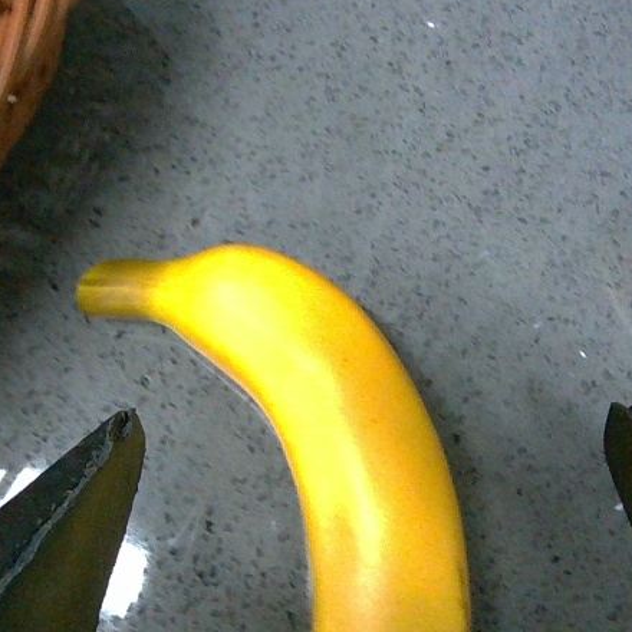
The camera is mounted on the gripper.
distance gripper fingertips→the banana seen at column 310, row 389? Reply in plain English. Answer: Straight-line range from the fingertips to the banana seen at column 310, row 389: 0.031 m.
